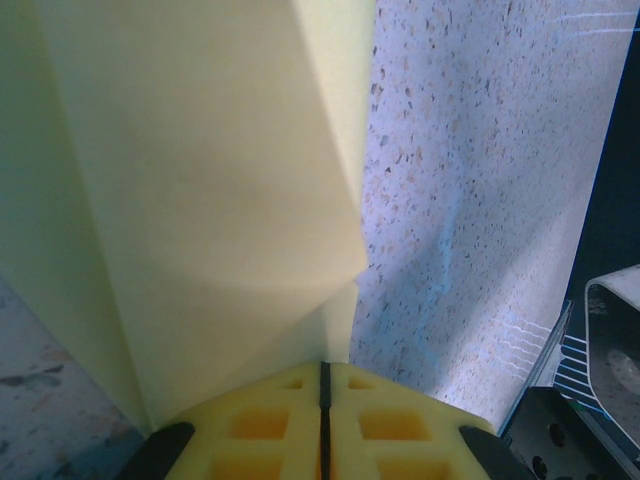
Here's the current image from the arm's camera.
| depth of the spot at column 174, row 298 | 60 millimetres |
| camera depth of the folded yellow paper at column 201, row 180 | 59 millimetres |
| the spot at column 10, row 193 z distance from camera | 43 millimetres |
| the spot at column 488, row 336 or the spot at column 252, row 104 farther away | the spot at column 488, row 336 |
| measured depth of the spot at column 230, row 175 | 62 millimetres |
